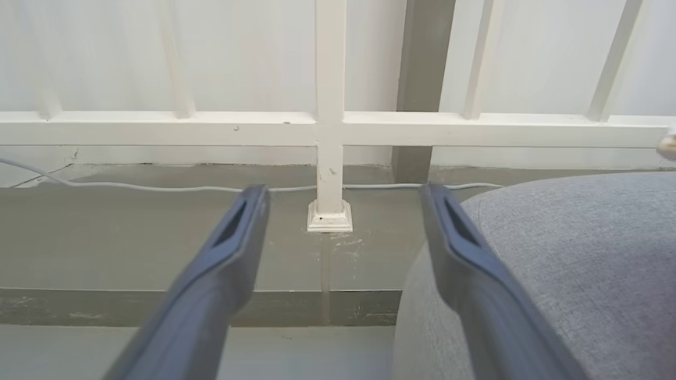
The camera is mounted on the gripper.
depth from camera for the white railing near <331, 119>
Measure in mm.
533 millimeters
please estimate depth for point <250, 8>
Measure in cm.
68.7 centimeters
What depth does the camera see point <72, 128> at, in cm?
52.4 centimeters
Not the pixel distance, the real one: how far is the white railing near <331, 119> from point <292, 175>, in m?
0.264 meters
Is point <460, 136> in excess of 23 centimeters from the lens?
yes
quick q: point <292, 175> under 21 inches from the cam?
no
